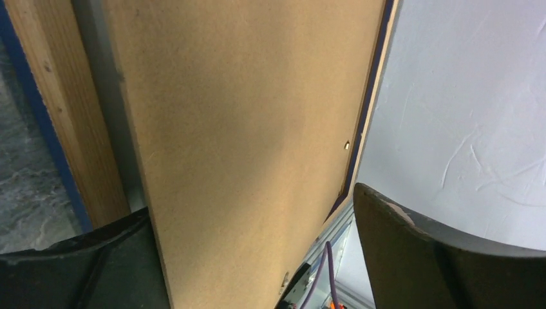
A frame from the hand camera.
the surface at (175, 135) distance from viewpoint: 10.6 cm.
foreground pick, the surface at (442, 185) vs the surface at (287, 98): The surface at (287, 98).
estimated 3D distance, the surface at (287, 98) to the surface at (409, 159): 39.1 cm.
camera proximity the surface at (409, 159) vs the surface at (153, 235): The surface at (153, 235).
the surface at (273, 92) depth (from camera): 16.1 cm.
the surface at (274, 176) range from camera: 19.9 cm.
measured distance the surface at (175, 135) to the surface at (274, 176): 10.2 cm.
